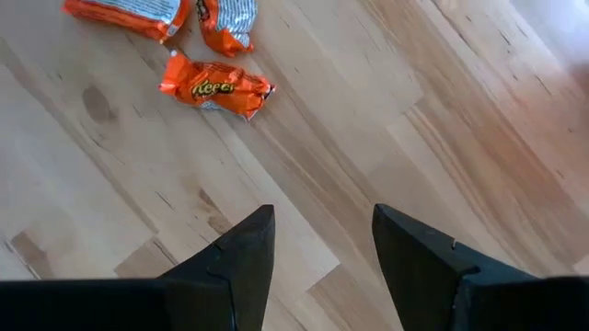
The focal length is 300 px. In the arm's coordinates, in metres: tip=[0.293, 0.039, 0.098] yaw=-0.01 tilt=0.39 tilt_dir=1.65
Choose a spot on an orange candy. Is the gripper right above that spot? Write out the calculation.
Orange candy: at (209, 85)
Going straight down, the gripper lands at: (320, 194)
Offset right in the picture ≈ -0.076 m
Offset up in the picture ≈ 0.074 m
Picture right, in the arm's axes = (cos(yaw), sin(yaw)) = (cos(-0.01), sin(-0.01)) = (1.000, -0.010)
Picture up, in the arm's axes = (-sin(yaw), cos(yaw)) = (0.010, 1.000)
Move = offset right × picture right + offset up × picture up = -0.076 × (1.000, -0.010) + 0.074 × (0.010, 1.000) = (-0.075, 0.075) m
Target = tip + move = (0.293, 0.039) + (-0.075, 0.075) = (0.218, 0.114) m
Length of the move = √((-0.075)² + 0.075²) = 0.106 m
Lined up (within 0.02 m)? 0.106 ≥ 0.02, so no
